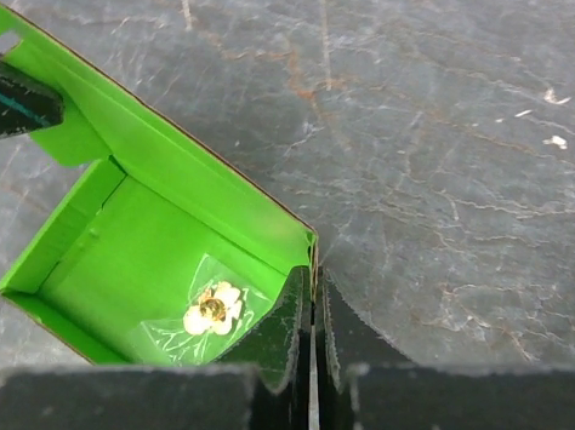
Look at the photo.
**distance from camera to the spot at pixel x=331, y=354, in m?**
0.083 m or so.

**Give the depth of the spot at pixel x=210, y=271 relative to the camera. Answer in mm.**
Estimated at 240 mm.

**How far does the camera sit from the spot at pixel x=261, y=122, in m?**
Looks like 0.258 m.

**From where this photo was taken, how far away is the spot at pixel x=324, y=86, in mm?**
It's roughly 257 mm from the lens.

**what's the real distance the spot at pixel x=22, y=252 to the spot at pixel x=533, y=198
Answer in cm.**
Close to 26.8 cm.

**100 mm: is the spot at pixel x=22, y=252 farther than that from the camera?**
yes

